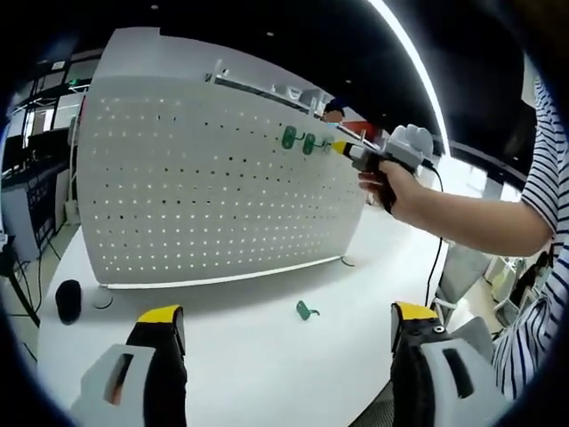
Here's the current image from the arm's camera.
Q: Find the real distance, not the image one, between pixel (x=312, y=329) and pixel (x=228, y=179).
A: Around 31.6 centimeters.
Q: Estimate how far pixel (x=220, y=319) lies from pixel (x=131, y=195) in the physical scene.
A: They're about 25.8 centimeters apart.
Q: Tell me the distance from the viewpoint to pixel (x=131, y=195).
A: Close to 21.5 centimeters.
Q: From where this photo was taken, how far away is pixel (x=228, y=179)?
A: Its depth is about 30.2 centimeters.
Q: Which of pixel (x=312, y=329) or pixel (x=236, y=82) is the shorter distance from the camera?
A: I'd say pixel (x=312, y=329).
Q: Need depth of pixel (x=220, y=319) from the camera.
A: I'd say 28.7 centimeters.
